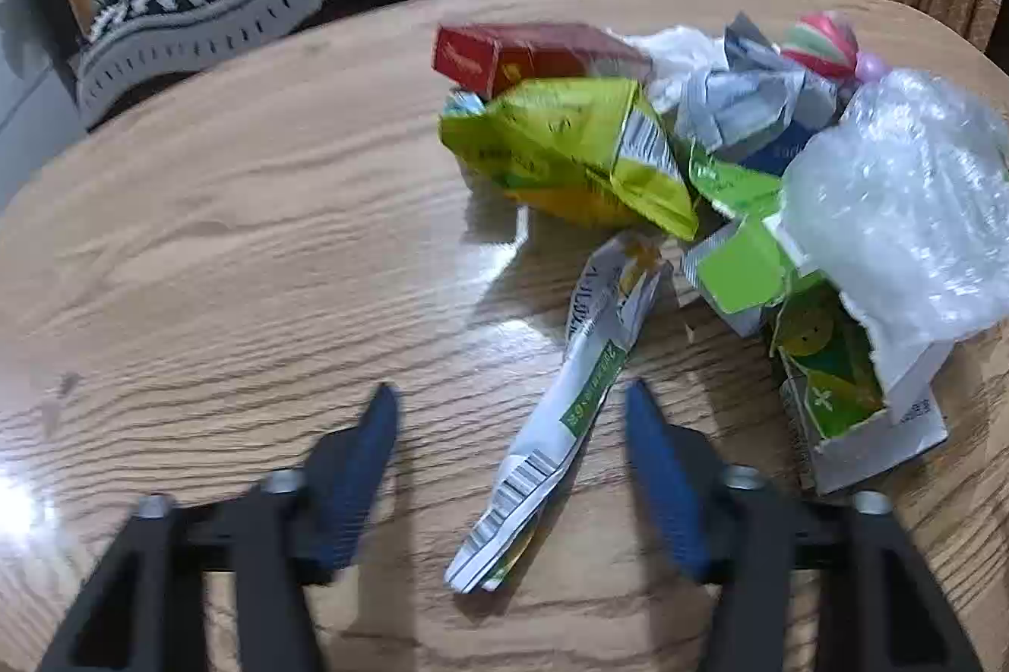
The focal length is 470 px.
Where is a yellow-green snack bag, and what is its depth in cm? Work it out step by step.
Location: (581, 151)
Edge pixels: (439, 127), (674, 161)
Apparent size = √((674 − 439)² + (161 − 127)²) = 237 px
Physical size ≈ 6.9 cm
Distance from the camera = focal length × physical size / apparent size = 470 × 6.9 / 237 = 13.7 cm
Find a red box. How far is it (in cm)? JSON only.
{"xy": [485, 58], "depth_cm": 16.6}
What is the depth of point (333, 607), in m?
0.100
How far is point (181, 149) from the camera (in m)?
0.241
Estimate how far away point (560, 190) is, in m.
0.136
